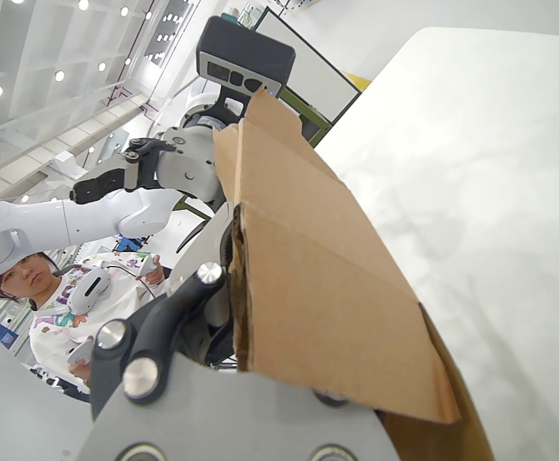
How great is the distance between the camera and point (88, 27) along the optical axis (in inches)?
154.00

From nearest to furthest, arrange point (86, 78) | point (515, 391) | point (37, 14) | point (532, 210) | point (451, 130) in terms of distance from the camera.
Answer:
point (515, 391) < point (532, 210) < point (451, 130) < point (37, 14) < point (86, 78)

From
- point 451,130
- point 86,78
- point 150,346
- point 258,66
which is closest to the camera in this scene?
point 150,346

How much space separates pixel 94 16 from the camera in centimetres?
384.9

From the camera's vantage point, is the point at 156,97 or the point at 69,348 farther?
the point at 156,97

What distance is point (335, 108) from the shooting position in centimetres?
128.0

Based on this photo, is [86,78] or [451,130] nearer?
[451,130]

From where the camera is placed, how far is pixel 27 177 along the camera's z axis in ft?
12.804

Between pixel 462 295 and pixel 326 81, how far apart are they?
1277mm

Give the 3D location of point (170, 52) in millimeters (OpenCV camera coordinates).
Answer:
(-2393, -3950, 4980)

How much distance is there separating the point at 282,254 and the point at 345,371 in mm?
32

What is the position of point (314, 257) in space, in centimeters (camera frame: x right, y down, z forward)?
(1.1, 0.7, 8.0)

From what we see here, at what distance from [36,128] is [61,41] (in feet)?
5.557

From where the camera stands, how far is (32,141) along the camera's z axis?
13.445 feet

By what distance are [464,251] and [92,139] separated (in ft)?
21.210

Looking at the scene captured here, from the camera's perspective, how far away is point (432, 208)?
0.291 meters

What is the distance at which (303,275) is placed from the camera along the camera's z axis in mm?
74

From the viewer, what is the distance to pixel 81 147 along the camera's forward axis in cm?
469.6

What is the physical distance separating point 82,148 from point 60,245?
5892 mm

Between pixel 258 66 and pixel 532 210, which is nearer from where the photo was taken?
pixel 258 66

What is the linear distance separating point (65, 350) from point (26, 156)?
5461 mm

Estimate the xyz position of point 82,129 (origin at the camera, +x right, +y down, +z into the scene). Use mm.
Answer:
(-4190, -2127, 4826)

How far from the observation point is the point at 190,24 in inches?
183.43
